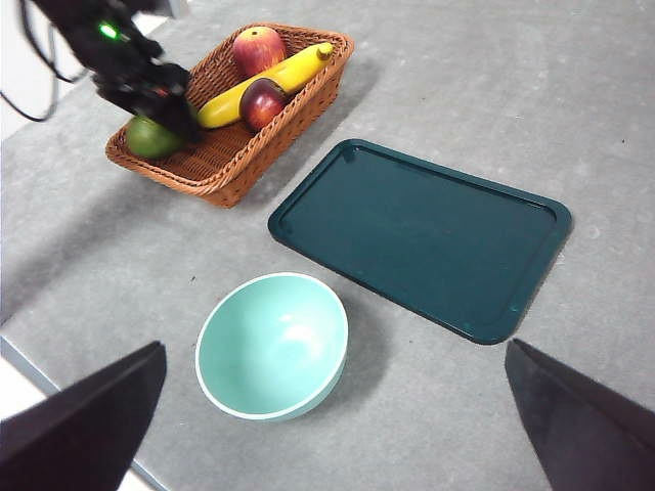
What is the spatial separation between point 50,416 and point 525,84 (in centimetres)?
58.9

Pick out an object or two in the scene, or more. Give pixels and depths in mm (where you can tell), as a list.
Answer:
- dark flat tray (421, 234): 446 mm
- avocado (151, 136): 533 mm
- banana (300, 70): 564 mm
- red apple (258, 47): 587 mm
- basket (229, 164)
- dark red-purple fruit (264, 101): 534 mm

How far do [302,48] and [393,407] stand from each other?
0.475 m

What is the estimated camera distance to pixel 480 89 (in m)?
0.566

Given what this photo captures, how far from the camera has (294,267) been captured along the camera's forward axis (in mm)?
460

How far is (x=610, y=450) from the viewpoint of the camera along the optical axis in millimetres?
83

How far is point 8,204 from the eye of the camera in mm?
621

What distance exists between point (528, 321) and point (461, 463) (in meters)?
0.126

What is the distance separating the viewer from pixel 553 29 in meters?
0.608

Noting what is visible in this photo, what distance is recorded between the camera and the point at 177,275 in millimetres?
483

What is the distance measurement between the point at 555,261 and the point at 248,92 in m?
0.378

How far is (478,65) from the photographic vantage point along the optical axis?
594mm

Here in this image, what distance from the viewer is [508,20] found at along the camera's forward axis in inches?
25.26

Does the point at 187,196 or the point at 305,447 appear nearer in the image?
the point at 305,447

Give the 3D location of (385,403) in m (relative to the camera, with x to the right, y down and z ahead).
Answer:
(0.039, 0.124, 0.360)

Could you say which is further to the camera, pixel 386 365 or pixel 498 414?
pixel 386 365

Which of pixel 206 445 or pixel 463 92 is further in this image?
pixel 463 92

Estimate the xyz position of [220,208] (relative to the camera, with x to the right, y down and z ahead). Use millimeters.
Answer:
(-133, -42, 531)
